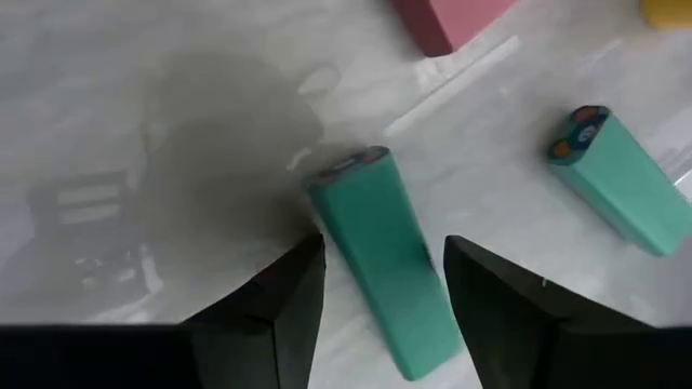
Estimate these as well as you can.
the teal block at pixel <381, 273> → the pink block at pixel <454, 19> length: 7.3 cm
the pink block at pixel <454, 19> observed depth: 9.4 cm
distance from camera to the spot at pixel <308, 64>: 9.8 cm
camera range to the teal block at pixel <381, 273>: 10.0 cm
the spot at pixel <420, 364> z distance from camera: 11.3 cm
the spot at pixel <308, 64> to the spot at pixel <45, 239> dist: 8.0 cm
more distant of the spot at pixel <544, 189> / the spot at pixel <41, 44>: the spot at pixel <544, 189>
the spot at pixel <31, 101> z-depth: 7.9 cm
